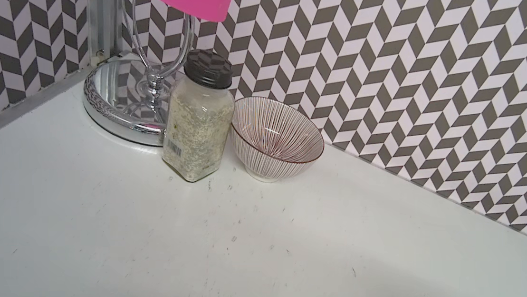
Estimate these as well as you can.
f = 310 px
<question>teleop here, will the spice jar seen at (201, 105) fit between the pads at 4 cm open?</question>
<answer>nope</answer>
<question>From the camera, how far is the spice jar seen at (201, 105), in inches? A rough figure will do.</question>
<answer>roughly 11 in</answer>
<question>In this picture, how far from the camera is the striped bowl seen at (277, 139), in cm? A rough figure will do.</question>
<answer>roughly 41 cm</answer>
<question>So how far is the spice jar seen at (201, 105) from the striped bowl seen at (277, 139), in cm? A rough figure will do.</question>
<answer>roughly 14 cm</answer>
